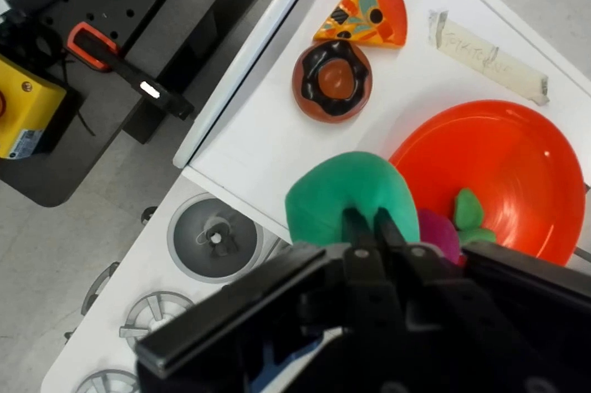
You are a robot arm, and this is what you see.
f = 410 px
To bring the orange plate located at column 526, row 177 to the horizontal middle of the image, push it to the left.
Since the toy donut located at column 334, row 82 won't move, the orange plate located at column 526, row 177 must go to the left in the image to meet it.
Which way the orange plate located at column 526, row 177 moves to reach the green plushie located at column 352, row 183, left or right in the image: left.
The way the toy donut located at column 334, row 82 must go, vertically in the frame, to land at the orange plate located at column 526, row 177 is down.
